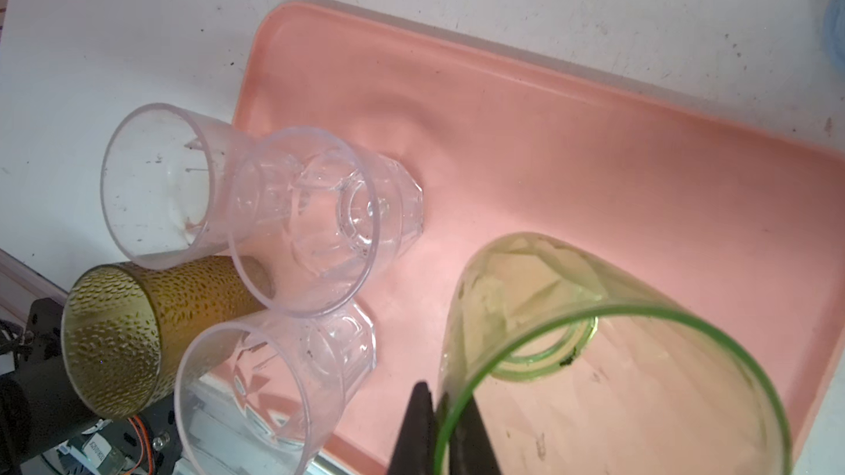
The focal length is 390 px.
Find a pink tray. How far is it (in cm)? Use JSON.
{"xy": [743, 218], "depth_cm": 20.5}
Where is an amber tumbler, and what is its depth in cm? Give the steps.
Position in the image: (138, 313)
Endpoints: (98, 266), (181, 356)
Size in pixels = √((181 - 98)² + (356 - 266)²) = 122 px
True size ≈ 6.5 cm
Distance from the camera = focal length · true size / size in pixels = 390 · 6.5 / 122 = 20.8 cm
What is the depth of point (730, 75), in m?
0.210
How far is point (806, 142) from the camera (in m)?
0.197
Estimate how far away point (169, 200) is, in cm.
25.6
